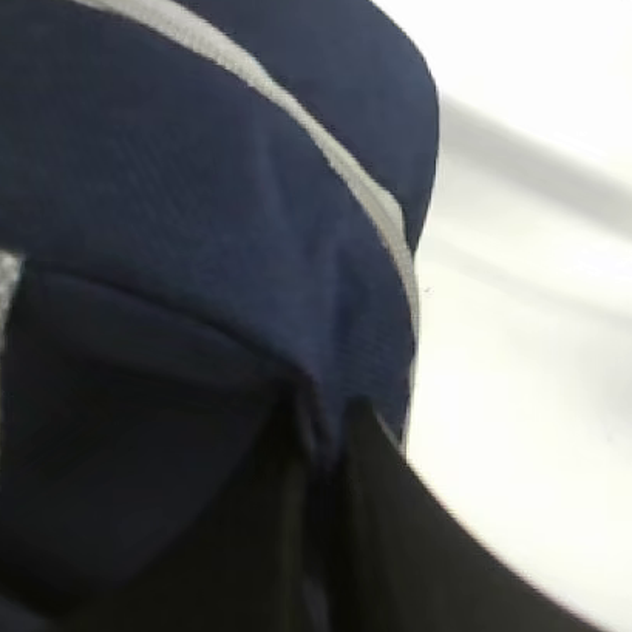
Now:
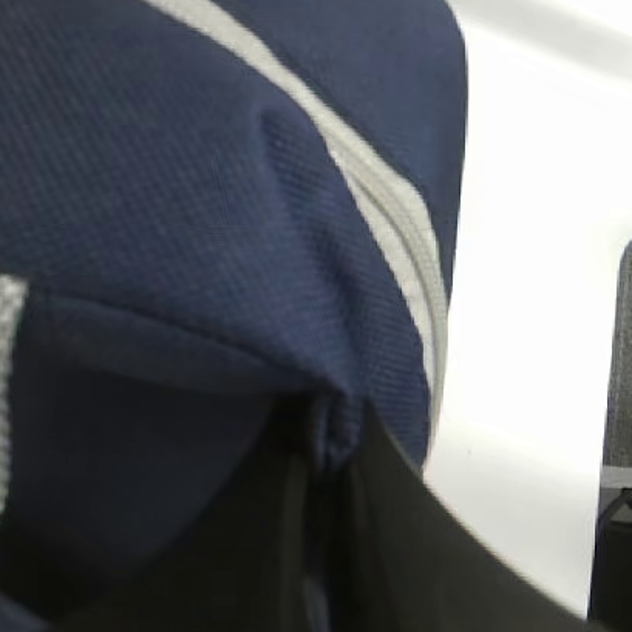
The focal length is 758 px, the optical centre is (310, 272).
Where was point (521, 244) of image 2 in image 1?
[545, 398]
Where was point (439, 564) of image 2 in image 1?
on the gripper
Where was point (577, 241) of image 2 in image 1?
[600, 396]
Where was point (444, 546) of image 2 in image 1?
on the gripper
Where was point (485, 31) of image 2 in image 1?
[499, 189]
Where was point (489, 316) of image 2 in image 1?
[517, 472]
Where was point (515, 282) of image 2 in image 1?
[541, 437]
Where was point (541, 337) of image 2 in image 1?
[571, 496]
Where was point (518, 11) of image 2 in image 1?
[529, 171]
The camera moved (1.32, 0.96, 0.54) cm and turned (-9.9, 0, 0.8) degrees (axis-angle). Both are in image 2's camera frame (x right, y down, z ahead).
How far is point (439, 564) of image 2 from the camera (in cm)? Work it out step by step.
In image 1: it moves with the camera, so can't triangulate
Depth ≈ 7.3 cm
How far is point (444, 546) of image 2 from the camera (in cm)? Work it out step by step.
In image 1: it moves with the camera, so can't triangulate
Depth ≈ 7.6 cm
